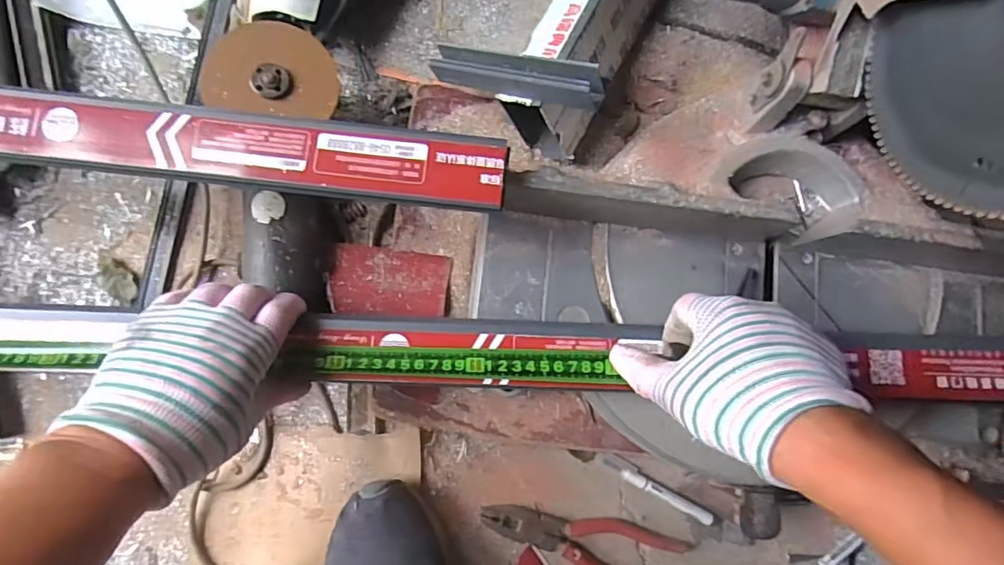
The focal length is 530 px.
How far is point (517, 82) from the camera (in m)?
0.41
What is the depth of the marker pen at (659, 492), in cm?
51.3
